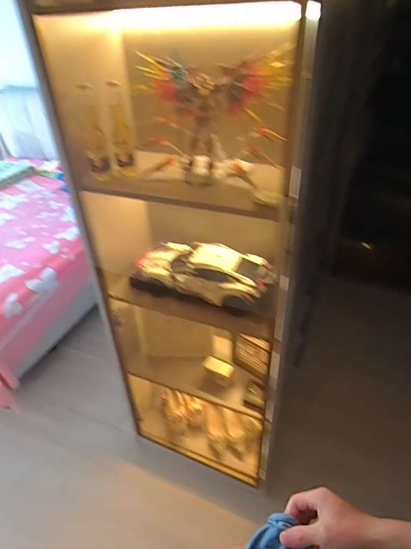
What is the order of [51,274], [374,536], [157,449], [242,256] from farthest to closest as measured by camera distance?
[51,274] → [157,449] → [242,256] → [374,536]

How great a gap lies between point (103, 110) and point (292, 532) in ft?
2.991

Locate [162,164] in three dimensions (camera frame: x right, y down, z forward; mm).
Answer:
(-108, -277, 891)

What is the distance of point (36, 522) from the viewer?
4.188ft

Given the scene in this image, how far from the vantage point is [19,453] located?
4.689 feet

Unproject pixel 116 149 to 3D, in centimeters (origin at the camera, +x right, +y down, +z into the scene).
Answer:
(-22.7, -31.9, 90.4)

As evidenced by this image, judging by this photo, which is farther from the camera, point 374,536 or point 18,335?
point 18,335

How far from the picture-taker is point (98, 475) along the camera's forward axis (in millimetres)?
1384

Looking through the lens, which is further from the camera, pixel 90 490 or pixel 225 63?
pixel 90 490

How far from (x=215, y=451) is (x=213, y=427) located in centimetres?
9.2

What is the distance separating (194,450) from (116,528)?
1.214 feet

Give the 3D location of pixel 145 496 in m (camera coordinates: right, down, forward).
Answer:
(-0.224, 0.825, 1.318)

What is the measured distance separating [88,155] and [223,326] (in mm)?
571

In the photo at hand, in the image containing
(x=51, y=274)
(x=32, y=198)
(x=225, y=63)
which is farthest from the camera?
(x=32, y=198)

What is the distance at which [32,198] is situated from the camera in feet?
7.782

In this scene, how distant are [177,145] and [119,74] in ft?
0.869

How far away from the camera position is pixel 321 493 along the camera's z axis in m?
0.498

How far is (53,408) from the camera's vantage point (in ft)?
5.160

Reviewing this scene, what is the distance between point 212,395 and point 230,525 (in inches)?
18.33

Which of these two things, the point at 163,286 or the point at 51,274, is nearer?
the point at 163,286

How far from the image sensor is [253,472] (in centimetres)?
129.2

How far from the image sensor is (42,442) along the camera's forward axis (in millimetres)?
1462

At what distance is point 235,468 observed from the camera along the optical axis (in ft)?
4.300
